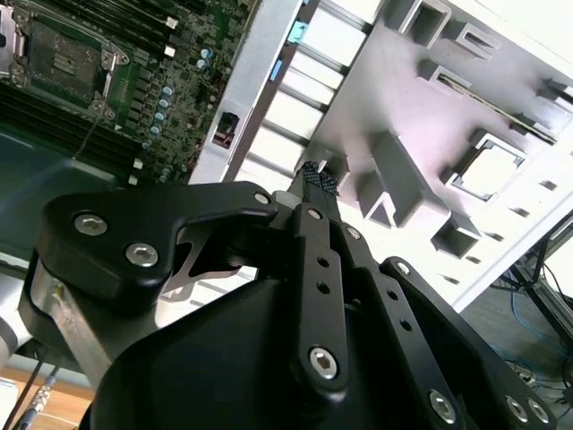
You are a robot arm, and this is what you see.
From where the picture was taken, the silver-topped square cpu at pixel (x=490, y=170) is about 35.7 cm away.
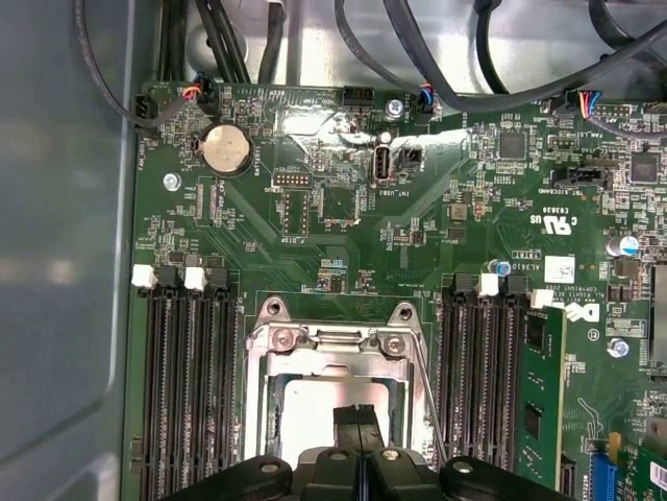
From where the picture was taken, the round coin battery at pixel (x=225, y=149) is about 17.2 cm away.
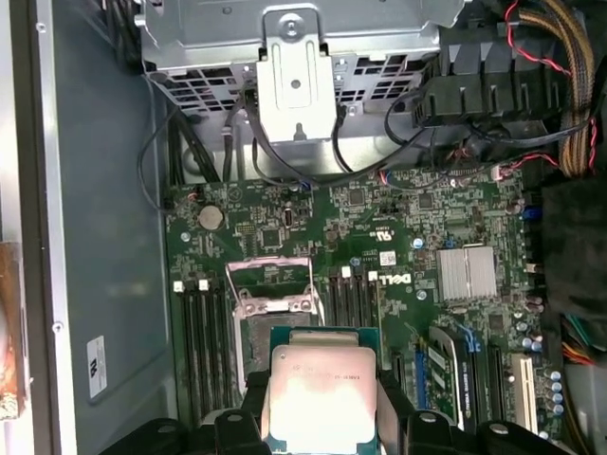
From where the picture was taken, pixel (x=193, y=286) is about 30.5 cm away.
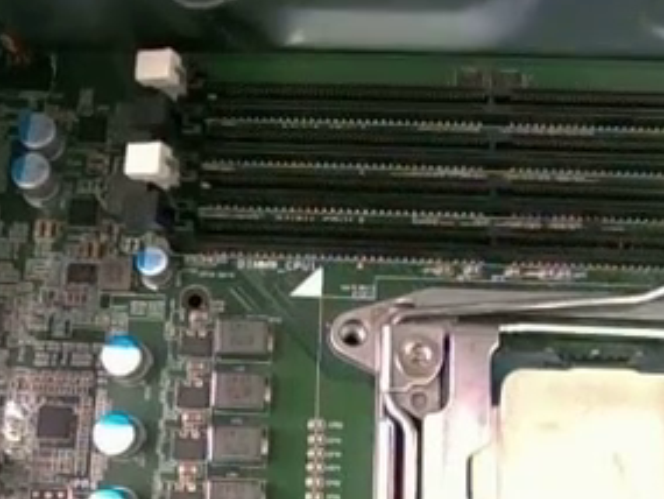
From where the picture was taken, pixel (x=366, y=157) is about 19.5 cm away.
